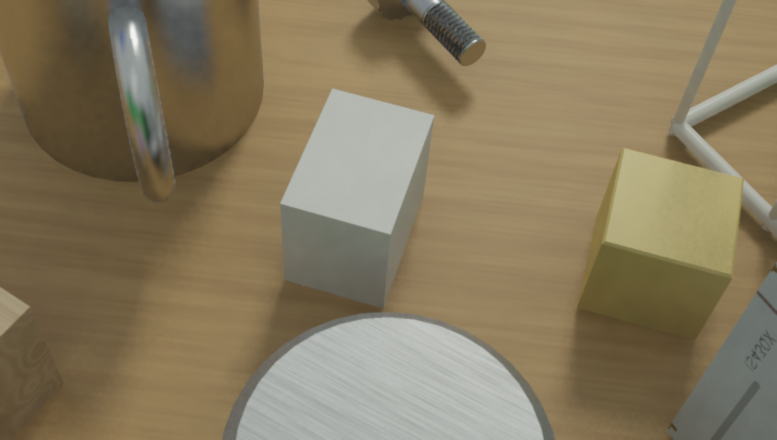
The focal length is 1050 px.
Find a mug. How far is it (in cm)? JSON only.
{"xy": [85, 93], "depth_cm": 31.1}
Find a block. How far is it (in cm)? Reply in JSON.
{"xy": [355, 197], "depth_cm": 29.6}
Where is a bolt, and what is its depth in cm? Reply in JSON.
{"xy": [438, 26], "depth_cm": 37.0}
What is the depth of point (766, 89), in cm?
38.4
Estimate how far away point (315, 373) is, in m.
0.27
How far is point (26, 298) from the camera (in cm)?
31.8
